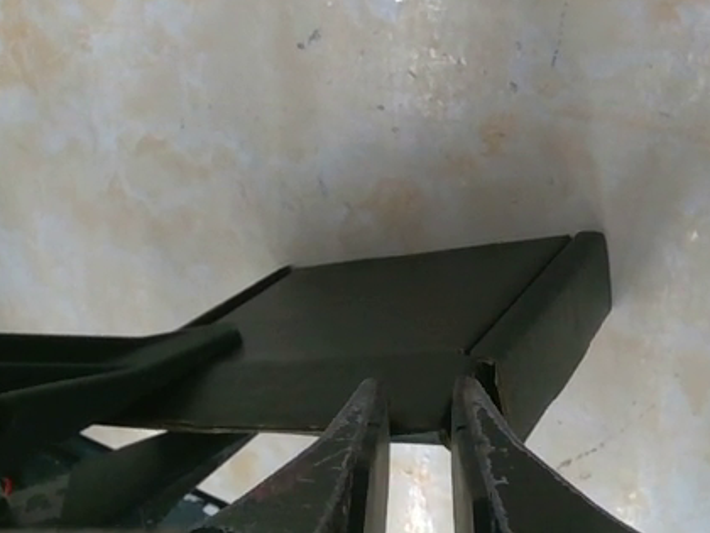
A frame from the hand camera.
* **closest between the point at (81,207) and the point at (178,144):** point at (178,144)
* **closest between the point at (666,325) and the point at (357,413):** point at (357,413)
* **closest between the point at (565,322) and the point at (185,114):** point at (565,322)
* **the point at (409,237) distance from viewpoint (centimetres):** 25.7
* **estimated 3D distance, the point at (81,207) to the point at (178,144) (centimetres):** 7.8
